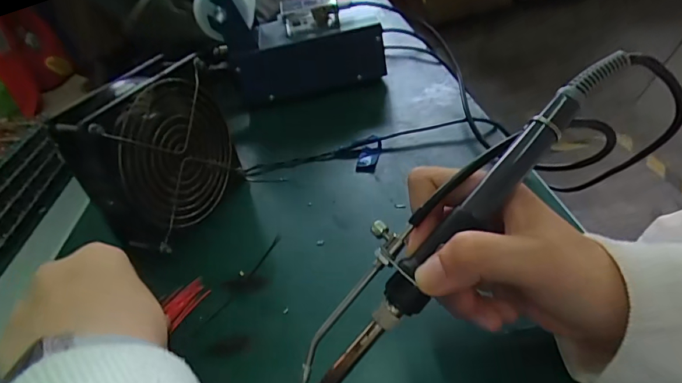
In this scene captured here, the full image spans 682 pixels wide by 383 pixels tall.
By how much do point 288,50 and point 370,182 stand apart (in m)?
0.246

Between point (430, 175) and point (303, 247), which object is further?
point (303, 247)

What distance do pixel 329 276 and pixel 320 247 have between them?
0.029 meters

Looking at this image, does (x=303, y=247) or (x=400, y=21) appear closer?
(x=303, y=247)

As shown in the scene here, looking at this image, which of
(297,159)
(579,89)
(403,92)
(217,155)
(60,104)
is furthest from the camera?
(60,104)

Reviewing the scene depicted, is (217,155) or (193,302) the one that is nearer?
(193,302)

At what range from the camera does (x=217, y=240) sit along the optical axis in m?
0.347

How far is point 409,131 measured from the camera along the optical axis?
41.5cm

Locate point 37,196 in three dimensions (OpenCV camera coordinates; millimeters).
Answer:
(-311, 5, 447)

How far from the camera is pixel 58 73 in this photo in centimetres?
80.5

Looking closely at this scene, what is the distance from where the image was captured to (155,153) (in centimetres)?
31.7

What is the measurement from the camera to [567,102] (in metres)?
0.186

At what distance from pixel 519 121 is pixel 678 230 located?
198.0 cm

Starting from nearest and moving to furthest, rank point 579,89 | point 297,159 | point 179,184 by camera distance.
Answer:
point 579,89 → point 179,184 → point 297,159

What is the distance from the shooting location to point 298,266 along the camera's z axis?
0.307 m

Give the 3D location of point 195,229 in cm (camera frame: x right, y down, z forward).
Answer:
(-12.0, 3.1, 35.9)

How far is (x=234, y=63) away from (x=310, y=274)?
313mm

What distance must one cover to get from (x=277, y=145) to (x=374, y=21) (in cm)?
19.7

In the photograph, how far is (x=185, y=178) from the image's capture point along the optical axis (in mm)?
345

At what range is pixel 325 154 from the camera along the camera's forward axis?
1.382 feet

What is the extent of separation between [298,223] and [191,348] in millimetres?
122

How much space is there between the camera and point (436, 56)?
58.7 cm

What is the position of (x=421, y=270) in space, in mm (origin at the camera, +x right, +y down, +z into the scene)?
(34, 34, 185)
